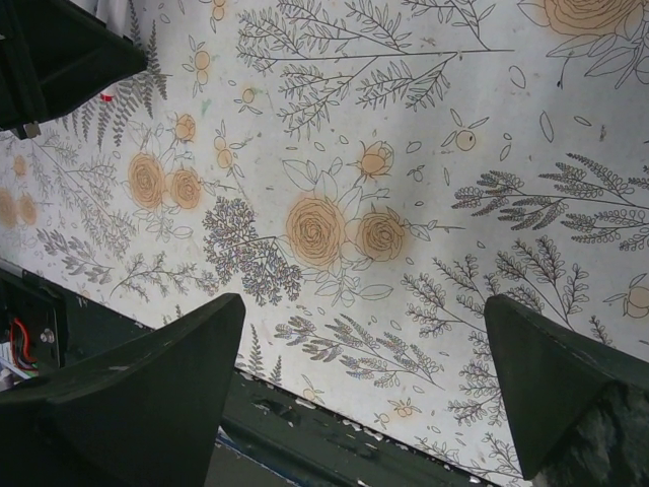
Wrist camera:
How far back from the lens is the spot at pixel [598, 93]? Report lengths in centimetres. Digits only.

16.4

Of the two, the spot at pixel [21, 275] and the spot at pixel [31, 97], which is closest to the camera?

spot at pixel [31, 97]

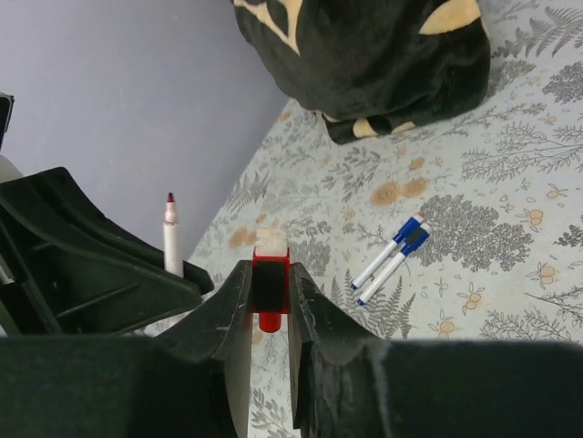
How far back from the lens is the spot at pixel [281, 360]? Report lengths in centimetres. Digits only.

46.5

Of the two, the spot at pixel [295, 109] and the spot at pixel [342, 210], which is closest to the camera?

spot at pixel [342, 210]

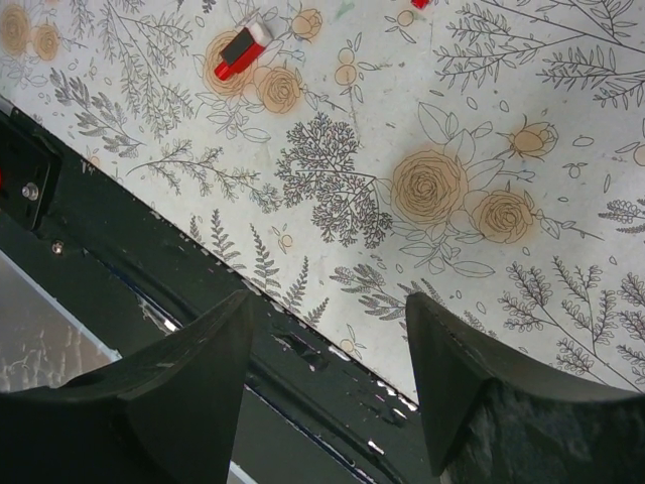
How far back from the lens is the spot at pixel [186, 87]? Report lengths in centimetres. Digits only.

28.9

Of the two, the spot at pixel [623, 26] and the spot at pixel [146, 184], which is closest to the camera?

spot at pixel [623, 26]

